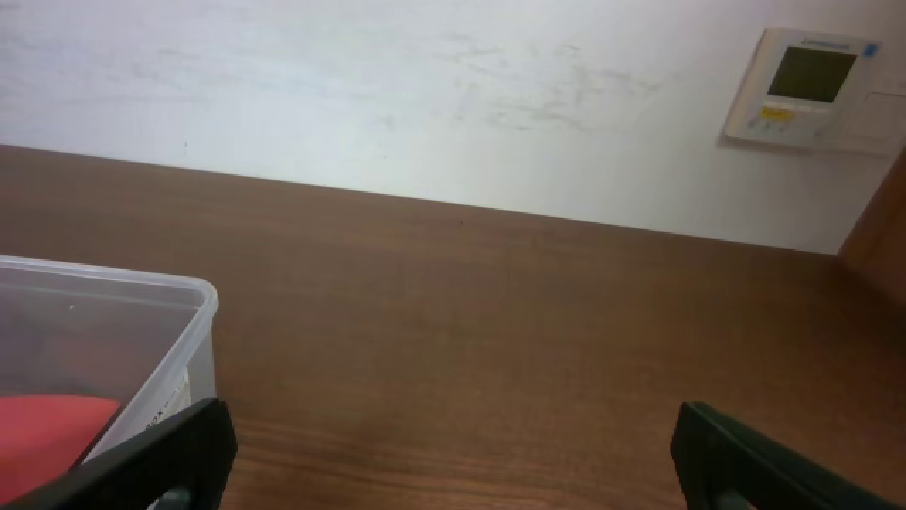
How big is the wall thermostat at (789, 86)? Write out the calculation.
Physical size ~ 14.9 cm
Endpoints: (745, 80), (864, 97)
Size in pixels = sqrt((864 - 745)**2 + (97 - 80)**2) = 120 px
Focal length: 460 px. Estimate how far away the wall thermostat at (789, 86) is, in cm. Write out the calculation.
Distance = focal length * physical size / size in pixels = 460 * 14.9 / 120 = 57.1 cm
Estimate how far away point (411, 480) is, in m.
0.27
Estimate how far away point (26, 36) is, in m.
0.55
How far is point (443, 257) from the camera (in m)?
0.50
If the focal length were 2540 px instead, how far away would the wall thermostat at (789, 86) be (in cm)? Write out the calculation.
Distance = focal length * physical size / size in pixels = 2540 * 14.9 / 120 = 315.4 cm
